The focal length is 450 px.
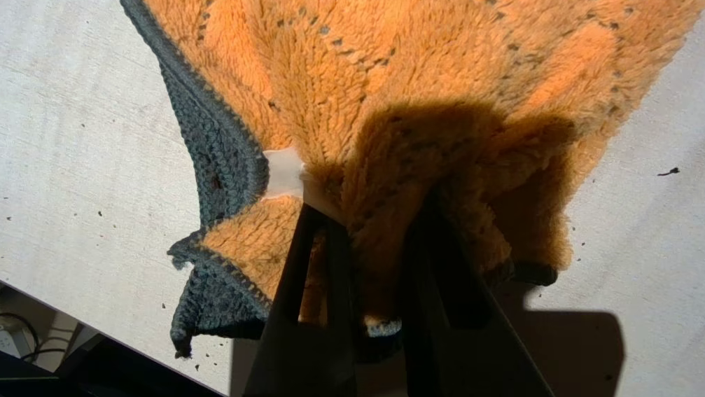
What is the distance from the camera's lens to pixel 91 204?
14.6 centimetres

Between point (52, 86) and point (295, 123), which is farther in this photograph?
point (52, 86)

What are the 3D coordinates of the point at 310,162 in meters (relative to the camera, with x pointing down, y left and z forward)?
(-0.009, 0.011, 0.114)

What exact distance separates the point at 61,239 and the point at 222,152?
0.238ft

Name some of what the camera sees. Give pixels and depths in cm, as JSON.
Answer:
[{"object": "orange cloth", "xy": [419, 69], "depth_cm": 10.8}]

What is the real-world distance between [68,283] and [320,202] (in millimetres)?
99

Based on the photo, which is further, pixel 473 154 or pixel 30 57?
pixel 30 57

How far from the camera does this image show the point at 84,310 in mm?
149

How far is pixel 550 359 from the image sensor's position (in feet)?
0.461

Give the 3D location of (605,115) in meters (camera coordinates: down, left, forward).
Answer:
(-0.020, -0.062, 0.113)

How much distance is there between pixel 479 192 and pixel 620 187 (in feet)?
0.154

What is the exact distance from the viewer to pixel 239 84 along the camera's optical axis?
0.117 metres

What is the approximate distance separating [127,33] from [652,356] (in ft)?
0.591

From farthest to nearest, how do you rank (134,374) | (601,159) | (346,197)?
(134,374)
(601,159)
(346,197)

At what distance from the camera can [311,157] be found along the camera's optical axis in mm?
114

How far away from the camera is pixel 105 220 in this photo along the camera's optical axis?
0.146 metres

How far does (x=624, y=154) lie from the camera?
0.426 feet

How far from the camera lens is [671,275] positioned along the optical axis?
13.1cm
